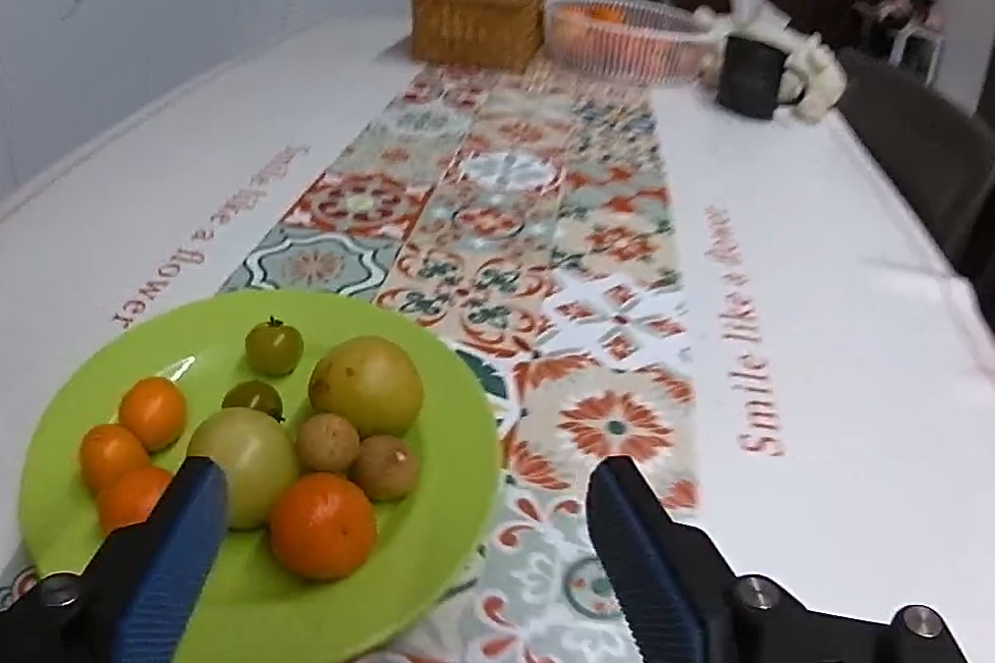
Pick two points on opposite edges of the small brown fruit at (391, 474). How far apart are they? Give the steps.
Real span ≈ 2.8 cm
Opposite edges: (362, 443), (408, 493)
Span in the image = √((408 - 362)² + (493 - 443)²) = 68 px
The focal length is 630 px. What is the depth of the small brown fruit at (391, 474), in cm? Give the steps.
Depth = focal length × real span / span in the image = 630 × 2.8 / 68 = 25.9 cm
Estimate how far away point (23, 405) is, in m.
0.303
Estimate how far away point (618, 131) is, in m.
0.614
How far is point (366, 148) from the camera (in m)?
0.567
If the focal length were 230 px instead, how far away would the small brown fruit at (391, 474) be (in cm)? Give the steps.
Depth = focal length × real span / span in the image = 230 × 2.8 / 68 = 9.5 cm
